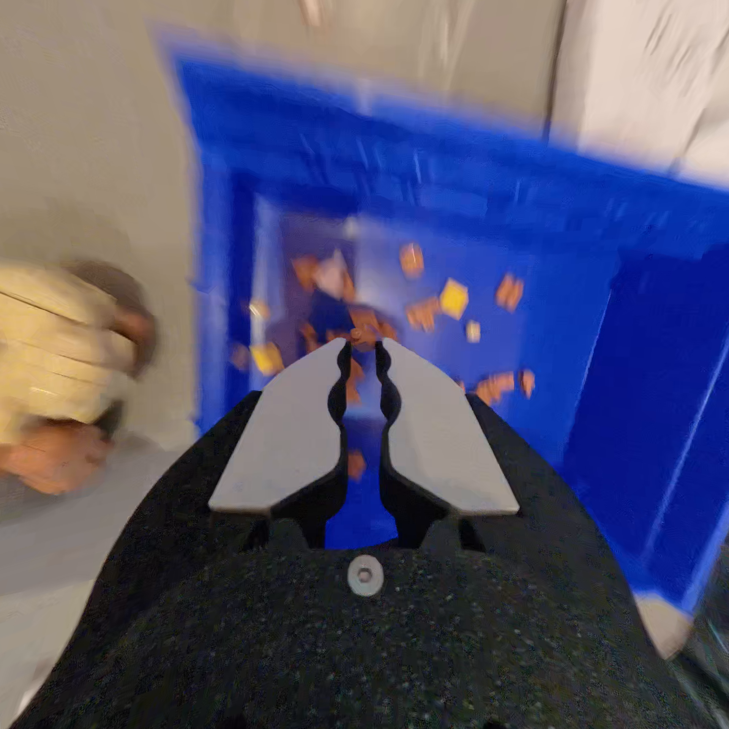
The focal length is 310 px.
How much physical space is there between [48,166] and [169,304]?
0.10 meters

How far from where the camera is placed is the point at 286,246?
19.9 centimetres

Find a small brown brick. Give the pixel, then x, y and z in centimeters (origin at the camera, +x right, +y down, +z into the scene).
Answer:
[360, 338], at (-0.2, -1.2, 14.6)

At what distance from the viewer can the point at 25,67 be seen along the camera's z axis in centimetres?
16.4

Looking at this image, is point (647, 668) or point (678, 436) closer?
point (647, 668)

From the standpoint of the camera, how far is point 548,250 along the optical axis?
0.21m

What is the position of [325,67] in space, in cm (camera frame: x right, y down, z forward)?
(-2.3, -17.3, 17.8)

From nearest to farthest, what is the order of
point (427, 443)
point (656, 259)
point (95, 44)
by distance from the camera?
point (427, 443)
point (95, 44)
point (656, 259)

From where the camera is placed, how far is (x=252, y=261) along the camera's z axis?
19.2 cm

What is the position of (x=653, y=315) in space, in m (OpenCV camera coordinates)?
(0.194, -0.033, 0.205)

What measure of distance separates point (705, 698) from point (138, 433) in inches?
94.97

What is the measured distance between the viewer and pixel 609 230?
6.58 inches

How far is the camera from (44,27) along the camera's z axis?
0.16 m

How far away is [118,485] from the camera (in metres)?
0.23

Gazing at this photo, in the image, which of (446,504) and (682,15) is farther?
(682,15)

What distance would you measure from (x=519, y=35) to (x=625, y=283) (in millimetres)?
175

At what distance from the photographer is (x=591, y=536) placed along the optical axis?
0.06 m

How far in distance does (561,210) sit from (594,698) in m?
0.18

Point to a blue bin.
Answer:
(434, 177)
